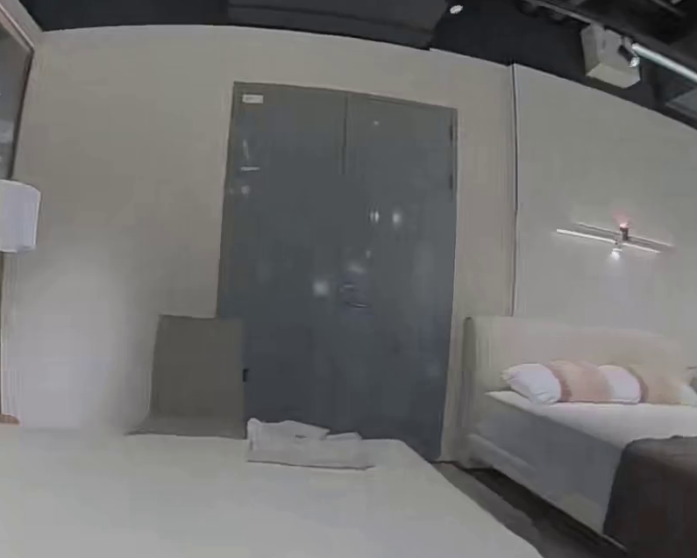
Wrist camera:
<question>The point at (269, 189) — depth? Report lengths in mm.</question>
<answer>2984 millimeters</answer>
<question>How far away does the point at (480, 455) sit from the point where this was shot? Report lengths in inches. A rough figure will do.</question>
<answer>108 inches</answer>
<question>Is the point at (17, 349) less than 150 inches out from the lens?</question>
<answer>yep</answer>
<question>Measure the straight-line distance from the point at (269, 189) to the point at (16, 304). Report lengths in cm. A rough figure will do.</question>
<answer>169 centimeters</answer>
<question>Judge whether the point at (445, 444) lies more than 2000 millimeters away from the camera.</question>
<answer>yep</answer>
